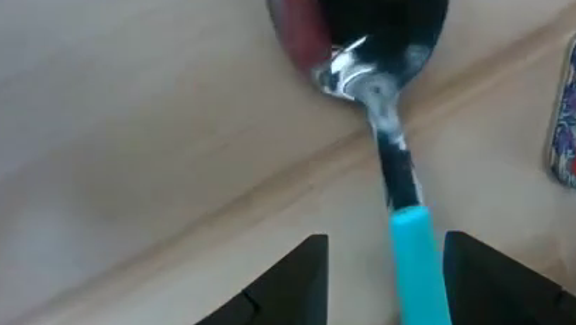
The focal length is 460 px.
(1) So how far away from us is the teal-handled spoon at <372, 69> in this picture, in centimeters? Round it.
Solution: About 10 cm.
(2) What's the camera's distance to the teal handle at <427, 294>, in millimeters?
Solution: About 113 mm.
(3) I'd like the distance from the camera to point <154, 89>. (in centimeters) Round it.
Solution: About 11 cm.
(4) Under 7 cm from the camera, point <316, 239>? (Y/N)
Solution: N.
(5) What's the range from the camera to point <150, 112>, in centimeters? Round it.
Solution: About 11 cm.
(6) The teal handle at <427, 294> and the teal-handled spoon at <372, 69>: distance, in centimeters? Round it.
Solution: About 6 cm.
